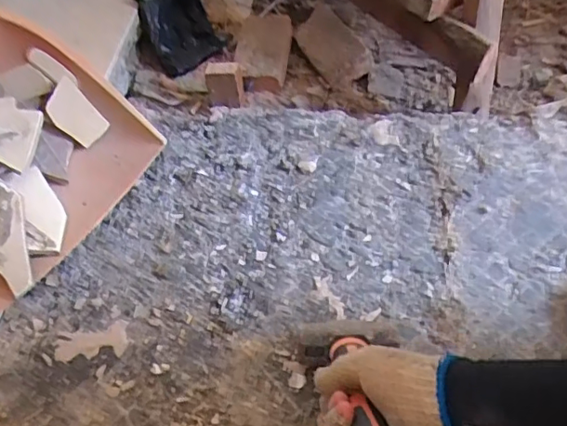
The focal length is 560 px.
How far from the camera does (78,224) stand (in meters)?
0.72

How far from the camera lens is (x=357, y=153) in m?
0.76

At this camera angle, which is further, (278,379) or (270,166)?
(270,166)

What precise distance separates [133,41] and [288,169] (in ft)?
1.44

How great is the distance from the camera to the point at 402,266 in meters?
0.65

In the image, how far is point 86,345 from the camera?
0.62m

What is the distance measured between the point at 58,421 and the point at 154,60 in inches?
25.51

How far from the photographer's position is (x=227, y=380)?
1.920 ft

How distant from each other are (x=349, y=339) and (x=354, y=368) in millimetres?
102

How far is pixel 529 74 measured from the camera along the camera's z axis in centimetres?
101.4

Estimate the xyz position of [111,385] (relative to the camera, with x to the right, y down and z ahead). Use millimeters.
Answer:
(-181, 181, 593)

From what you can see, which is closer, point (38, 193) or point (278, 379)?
point (278, 379)

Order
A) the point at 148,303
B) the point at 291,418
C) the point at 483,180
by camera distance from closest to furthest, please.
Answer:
1. the point at 291,418
2. the point at 148,303
3. the point at 483,180

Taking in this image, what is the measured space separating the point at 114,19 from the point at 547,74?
79.2 centimetres

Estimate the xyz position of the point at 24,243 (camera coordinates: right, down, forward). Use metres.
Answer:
(-0.303, 0.035, 0.661)

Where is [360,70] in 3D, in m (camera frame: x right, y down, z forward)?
(0.130, -0.242, 0.958)

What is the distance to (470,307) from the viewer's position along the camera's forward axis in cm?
61.7

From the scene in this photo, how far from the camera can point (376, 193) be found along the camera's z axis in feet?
2.37

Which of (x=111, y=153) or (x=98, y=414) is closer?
(x=98, y=414)

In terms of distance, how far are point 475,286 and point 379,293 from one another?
0.11m

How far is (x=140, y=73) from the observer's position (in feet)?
3.29

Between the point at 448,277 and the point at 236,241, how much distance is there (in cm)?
25.3

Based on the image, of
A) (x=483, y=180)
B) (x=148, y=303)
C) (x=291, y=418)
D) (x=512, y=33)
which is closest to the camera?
(x=291, y=418)
